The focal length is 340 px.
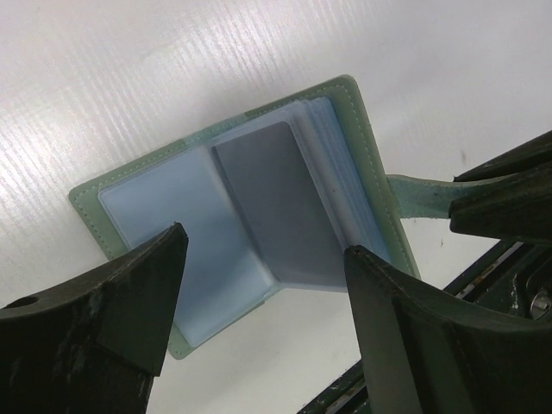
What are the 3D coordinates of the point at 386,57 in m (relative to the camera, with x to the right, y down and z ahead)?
(0.068, -0.097, 0.211)

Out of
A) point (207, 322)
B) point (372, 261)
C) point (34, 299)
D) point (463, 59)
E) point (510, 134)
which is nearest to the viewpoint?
point (34, 299)

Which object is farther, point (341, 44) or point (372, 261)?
point (341, 44)

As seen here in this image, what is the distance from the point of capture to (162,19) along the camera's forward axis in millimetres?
159

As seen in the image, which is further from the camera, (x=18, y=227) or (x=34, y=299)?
(x=18, y=227)

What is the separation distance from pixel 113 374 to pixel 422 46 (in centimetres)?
24.4

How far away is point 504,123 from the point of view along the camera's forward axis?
0.863 ft

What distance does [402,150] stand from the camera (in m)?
0.227

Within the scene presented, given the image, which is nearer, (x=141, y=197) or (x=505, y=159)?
(x=505, y=159)

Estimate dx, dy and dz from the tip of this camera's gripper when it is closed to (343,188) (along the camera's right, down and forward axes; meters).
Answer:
(0.033, -0.028, -0.010)

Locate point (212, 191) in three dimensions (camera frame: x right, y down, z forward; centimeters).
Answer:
(-3.5, -1.0, 17.9)

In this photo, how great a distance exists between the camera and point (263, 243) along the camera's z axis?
7.36 inches

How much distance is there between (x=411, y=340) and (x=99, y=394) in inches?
2.95

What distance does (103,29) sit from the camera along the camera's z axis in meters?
0.151

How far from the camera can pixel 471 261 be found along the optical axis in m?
0.272

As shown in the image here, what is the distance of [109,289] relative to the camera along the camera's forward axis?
0.090 metres

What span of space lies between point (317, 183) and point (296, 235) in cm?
3.5

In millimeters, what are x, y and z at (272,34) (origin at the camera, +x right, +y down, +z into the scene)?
(-3, -95, 181)

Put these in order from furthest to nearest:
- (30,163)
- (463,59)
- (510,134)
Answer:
(510,134) > (463,59) > (30,163)

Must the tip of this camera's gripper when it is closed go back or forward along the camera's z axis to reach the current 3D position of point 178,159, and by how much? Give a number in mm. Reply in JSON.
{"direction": "forward", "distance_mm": 20}

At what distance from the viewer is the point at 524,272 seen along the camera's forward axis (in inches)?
11.83

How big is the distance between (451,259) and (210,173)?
0.200 meters

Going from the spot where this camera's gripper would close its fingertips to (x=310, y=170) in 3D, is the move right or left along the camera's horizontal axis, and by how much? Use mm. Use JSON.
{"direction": "right", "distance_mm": 20}

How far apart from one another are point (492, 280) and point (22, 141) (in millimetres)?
342

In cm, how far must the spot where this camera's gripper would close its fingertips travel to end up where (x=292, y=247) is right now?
2.7

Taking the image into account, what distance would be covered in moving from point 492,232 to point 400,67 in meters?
0.147

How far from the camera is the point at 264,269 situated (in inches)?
7.79
